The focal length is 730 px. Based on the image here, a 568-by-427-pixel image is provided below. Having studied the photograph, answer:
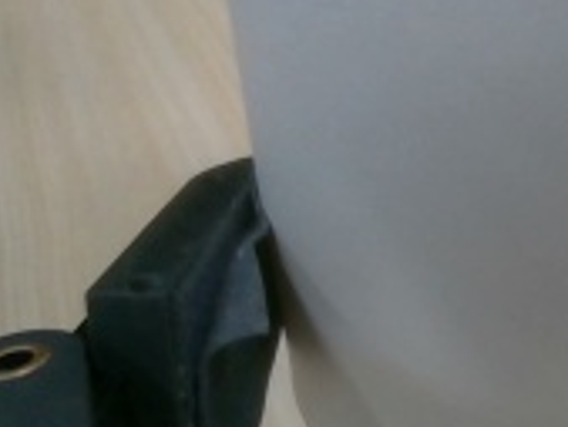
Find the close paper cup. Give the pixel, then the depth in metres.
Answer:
(522, 119), 0.053 metres

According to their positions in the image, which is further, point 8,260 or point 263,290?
point 8,260

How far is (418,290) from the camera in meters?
0.065

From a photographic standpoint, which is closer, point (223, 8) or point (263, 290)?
point (263, 290)

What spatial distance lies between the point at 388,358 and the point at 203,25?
0.928ft

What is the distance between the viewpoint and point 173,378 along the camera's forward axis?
67 millimetres

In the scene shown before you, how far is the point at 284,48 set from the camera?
0.063m

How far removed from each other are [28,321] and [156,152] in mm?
75

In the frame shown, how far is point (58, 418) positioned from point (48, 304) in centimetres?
15.7

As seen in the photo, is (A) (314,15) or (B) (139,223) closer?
(A) (314,15)

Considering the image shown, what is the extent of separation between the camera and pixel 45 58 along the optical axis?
1.031 feet

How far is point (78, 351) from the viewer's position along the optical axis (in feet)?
0.221

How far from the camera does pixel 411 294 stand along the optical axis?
2.57 inches

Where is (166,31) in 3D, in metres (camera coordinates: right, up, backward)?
(-0.049, 0.079, -0.330)

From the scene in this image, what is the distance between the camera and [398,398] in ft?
0.240

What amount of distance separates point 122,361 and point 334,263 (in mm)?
20

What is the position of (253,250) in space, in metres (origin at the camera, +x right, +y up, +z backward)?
(-0.003, -0.004, -0.079)

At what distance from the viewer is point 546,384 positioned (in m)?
0.065
